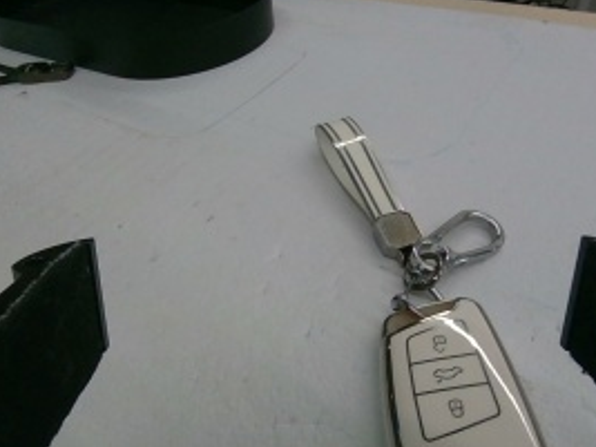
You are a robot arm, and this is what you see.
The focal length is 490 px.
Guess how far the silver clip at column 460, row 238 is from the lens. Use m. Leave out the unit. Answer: 0.205
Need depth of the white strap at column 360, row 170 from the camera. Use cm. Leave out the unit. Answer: 22.6
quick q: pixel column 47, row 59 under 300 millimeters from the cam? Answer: nope
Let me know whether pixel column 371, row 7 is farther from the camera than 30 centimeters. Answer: yep
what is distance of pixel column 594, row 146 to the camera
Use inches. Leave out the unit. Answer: 9.6
